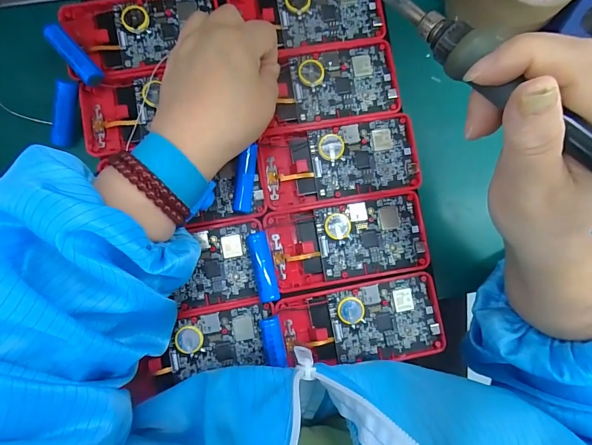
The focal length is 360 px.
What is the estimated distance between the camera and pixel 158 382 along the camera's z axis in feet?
0.880

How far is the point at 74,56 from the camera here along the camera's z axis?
0.266 metres

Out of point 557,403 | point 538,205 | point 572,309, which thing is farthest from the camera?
point 557,403

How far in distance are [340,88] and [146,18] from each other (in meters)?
0.165

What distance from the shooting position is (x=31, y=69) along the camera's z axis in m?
0.346

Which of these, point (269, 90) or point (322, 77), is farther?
point (322, 77)

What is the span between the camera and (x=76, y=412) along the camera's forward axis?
0.619ft

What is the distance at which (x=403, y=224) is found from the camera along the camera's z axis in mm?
285

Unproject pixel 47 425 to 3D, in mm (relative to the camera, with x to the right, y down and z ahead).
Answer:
(-125, 102, 182)

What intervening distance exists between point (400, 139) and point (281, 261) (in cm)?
13.6

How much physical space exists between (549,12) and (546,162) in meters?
0.190

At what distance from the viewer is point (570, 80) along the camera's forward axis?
142 mm

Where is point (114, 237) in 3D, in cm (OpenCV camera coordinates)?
(-8.8, 0.7, 17.4)

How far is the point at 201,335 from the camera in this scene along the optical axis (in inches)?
10.62

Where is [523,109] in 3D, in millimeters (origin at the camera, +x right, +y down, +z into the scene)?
(89, -44, 141)

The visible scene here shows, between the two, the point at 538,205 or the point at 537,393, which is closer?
the point at 538,205

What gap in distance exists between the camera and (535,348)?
22.9 centimetres

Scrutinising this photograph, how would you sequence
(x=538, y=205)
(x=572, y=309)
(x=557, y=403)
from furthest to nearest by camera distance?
(x=557, y=403), (x=572, y=309), (x=538, y=205)

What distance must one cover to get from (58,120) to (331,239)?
0.231m

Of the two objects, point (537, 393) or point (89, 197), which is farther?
point (537, 393)

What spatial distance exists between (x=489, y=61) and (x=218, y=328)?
0.236 m

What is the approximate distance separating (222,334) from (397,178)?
0.182m

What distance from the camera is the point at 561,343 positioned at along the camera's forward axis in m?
0.229
